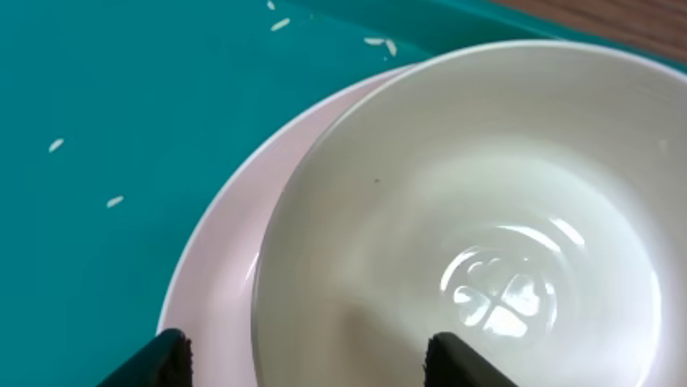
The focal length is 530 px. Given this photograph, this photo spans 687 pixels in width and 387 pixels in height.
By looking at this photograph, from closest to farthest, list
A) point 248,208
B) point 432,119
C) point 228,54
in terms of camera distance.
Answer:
point 432,119 < point 248,208 < point 228,54

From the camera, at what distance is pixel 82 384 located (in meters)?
0.170

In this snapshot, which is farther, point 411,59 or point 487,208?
point 411,59

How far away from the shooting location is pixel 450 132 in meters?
0.134

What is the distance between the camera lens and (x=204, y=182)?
17.2cm

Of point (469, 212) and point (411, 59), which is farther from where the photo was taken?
point (411, 59)

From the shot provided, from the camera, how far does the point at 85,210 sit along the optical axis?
0.175 metres

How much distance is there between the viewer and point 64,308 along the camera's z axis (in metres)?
0.173

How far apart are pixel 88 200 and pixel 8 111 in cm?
4.7

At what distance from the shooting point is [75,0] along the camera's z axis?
0.601 feet

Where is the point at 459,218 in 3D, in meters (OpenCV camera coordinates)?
(0.031, 0.007, 0.146)

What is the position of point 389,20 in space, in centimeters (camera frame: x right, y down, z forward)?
(1.5, -5.5, 16.8)

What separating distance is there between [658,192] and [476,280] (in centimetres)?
4.9

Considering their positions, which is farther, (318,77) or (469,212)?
(318,77)

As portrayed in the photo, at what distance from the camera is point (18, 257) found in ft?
0.577

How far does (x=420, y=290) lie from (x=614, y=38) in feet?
0.330

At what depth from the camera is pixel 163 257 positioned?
171mm

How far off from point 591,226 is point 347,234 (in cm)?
6.4

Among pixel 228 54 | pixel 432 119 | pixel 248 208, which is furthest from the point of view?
pixel 228 54

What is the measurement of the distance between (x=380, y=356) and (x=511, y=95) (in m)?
0.075

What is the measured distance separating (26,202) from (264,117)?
9.0cm

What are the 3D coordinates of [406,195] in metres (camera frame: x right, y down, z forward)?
(0.016, 0.001, 0.143)

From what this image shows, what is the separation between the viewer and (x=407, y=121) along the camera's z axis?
12.8 centimetres
